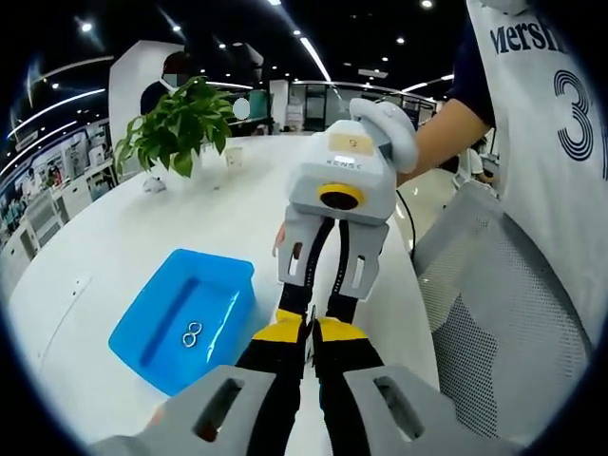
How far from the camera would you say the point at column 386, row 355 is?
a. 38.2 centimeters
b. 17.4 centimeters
b
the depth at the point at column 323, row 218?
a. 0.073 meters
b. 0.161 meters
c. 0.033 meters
b
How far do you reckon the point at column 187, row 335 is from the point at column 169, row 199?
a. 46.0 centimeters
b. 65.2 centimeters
a
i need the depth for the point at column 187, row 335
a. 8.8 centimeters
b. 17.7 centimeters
b
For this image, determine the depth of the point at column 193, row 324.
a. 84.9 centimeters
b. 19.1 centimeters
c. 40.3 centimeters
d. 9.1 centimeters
b
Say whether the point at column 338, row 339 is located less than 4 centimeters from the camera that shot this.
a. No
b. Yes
a
